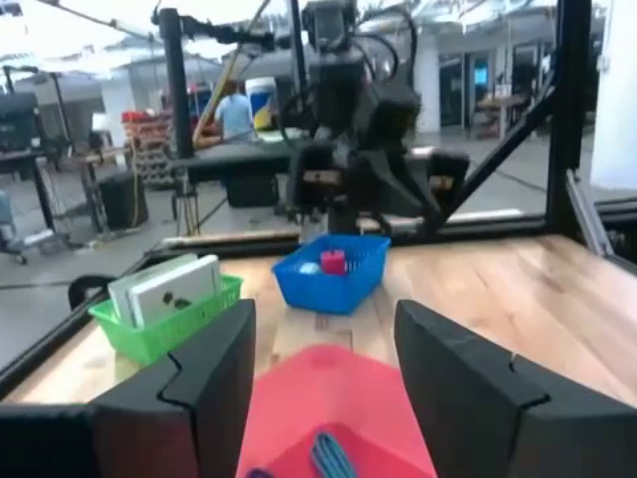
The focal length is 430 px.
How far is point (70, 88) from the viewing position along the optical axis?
3.75m

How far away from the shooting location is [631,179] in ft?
10.52

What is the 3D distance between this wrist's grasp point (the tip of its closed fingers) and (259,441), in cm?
24.2

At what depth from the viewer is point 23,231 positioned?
334.4 cm

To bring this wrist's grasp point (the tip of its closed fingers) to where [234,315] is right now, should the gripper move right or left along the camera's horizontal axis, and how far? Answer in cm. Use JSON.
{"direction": "left", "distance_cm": 2.1}

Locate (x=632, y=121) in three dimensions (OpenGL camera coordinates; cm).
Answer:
(217.5, 81.6, -313.2)

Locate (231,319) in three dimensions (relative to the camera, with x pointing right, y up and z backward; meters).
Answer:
(-0.019, -0.017, -0.090)

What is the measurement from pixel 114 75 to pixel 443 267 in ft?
13.41

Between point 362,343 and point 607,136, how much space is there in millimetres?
3581

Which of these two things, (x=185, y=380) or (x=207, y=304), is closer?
(x=185, y=380)

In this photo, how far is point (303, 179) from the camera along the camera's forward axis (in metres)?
0.40

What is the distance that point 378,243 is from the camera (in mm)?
622

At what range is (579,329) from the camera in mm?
473

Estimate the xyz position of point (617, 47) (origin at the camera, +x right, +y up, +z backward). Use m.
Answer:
(2.066, 1.328, -3.119)

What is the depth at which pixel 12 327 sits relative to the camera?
2093 millimetres

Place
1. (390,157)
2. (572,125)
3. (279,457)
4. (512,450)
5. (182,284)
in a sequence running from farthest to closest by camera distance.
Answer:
1. (572,125)
2. (182,284)
3. (390,157)
4. (279,457)
5. (512,450)

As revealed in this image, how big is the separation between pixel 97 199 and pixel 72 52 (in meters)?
1.39

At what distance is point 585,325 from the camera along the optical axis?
1.566 feet

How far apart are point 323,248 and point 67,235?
3317mm

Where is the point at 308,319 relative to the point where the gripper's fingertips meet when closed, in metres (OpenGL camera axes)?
(-0.015, -0.080, -0.425)

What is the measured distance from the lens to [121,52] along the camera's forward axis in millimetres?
3734

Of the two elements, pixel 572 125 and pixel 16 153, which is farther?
pixel 16 153

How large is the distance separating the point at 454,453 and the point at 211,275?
1.475 ft

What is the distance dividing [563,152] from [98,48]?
4109mm

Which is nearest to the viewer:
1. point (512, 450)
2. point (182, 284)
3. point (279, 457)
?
point (512, 450)

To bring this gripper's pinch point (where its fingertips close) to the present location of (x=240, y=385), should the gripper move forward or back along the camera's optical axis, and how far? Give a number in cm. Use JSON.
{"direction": "back", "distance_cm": 2.6}
